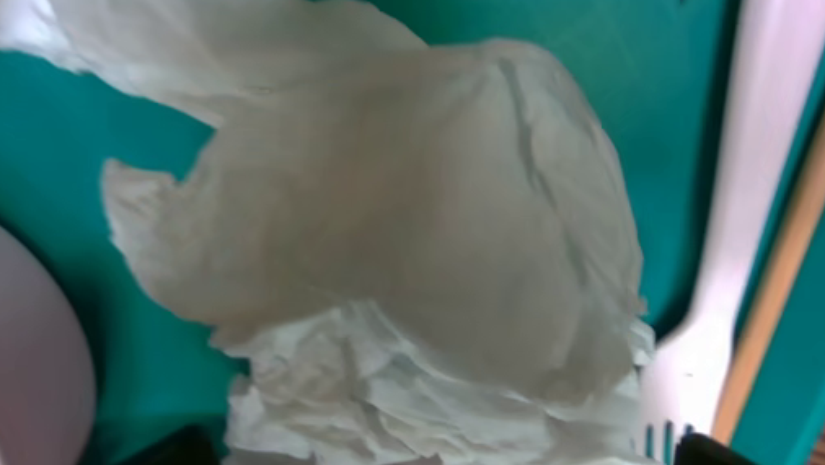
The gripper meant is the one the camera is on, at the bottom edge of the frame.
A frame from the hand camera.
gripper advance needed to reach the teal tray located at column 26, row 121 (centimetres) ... 5.4
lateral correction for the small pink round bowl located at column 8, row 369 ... left
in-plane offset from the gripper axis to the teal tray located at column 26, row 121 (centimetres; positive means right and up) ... -9.8, 4.9
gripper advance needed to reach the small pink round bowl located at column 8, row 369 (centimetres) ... 1.2
